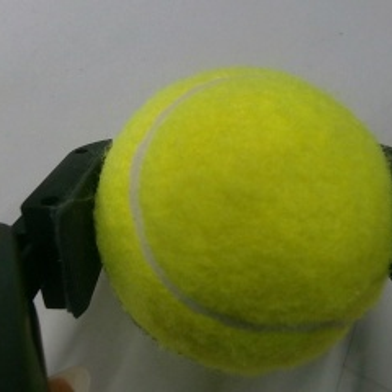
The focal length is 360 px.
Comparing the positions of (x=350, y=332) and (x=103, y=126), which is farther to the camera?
(x=103, y=126)

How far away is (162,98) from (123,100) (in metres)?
0.081

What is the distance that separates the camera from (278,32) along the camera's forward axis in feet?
0.532

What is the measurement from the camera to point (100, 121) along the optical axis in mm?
132

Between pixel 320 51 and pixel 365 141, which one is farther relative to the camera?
pixel 320 51

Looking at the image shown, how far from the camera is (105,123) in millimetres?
132

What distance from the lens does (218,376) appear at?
3.90 inches

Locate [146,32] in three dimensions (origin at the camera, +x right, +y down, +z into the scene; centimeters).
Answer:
(-2.1, -7.1, 15.4)

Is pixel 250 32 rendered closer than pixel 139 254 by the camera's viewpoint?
No

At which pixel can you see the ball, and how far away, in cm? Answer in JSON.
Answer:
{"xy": [248, 221], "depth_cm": 5.0}

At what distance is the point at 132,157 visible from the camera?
58 millimetres

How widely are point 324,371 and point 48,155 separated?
0.368ft

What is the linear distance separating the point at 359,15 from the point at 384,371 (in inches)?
6.35

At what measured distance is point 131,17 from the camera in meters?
0.157

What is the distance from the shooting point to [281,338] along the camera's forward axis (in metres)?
0.055

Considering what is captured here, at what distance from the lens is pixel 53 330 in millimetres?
100

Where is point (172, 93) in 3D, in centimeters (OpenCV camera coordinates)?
(-0.4, -1.8, 6.1)
